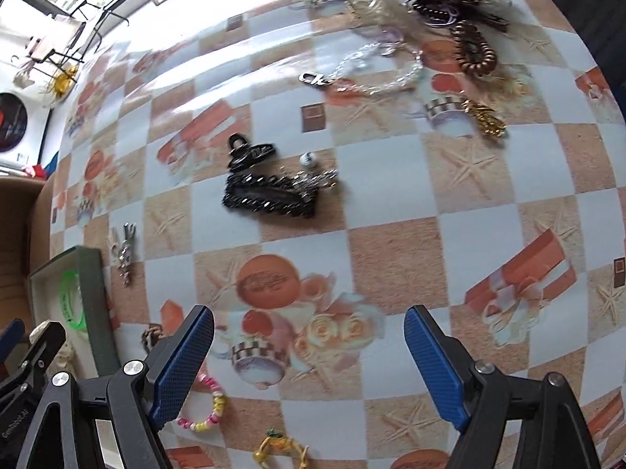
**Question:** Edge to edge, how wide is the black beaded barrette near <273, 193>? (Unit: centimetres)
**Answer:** 2.8 cm.

